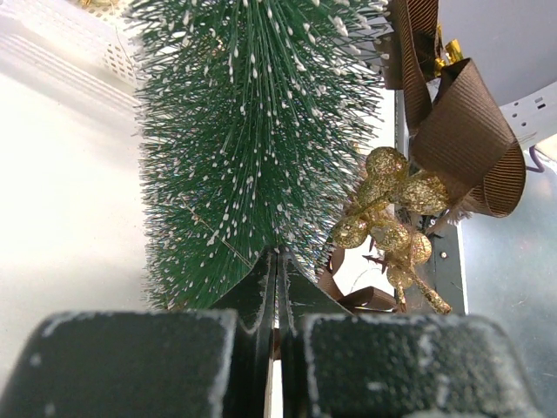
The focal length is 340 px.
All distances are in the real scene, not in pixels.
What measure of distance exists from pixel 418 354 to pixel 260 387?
1.62 inches

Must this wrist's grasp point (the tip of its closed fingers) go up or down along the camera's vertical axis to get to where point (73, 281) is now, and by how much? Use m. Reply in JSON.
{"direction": "down", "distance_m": 0.054}

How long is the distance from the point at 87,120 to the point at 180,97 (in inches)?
12.22

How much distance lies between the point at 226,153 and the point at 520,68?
2.623 feet

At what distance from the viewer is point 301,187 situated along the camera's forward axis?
0.163 meters

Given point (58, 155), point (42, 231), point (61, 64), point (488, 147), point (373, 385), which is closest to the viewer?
point (373, 385)

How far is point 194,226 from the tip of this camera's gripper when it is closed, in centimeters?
5.5

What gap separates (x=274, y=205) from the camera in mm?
165

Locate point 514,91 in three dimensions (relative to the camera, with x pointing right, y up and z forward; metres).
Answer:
(0.524, 0.259, 0.748)

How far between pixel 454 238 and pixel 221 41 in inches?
22.52

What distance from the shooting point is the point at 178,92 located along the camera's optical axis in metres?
0.150

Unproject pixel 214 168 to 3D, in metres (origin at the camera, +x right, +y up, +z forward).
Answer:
(-0.032, 0.019, 0.164)

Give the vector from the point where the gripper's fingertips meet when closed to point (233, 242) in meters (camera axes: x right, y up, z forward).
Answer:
(-0.022, 0.000, 0.026)

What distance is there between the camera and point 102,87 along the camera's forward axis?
423 millimetres

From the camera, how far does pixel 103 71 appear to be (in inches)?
16.89

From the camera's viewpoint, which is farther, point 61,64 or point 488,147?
point 61,64

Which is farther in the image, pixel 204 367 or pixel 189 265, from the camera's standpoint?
pixel 189 265

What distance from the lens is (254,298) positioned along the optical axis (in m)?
0.088

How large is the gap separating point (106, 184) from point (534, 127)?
536 millimetres

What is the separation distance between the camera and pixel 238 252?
0.575ft

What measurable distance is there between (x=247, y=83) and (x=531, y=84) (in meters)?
0.838

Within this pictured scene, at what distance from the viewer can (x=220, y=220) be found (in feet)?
0.571

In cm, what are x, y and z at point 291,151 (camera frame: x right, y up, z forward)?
(0.5, 2.6, 15.4)

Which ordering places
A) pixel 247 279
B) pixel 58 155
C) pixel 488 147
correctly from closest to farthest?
pixel 247 279, pixel 488 147, pixel 58 155

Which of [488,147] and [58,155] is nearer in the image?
[488,147]

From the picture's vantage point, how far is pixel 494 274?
0.601 meters

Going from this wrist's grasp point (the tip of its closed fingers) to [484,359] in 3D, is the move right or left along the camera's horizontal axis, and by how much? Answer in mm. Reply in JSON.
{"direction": "right", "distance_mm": 21}
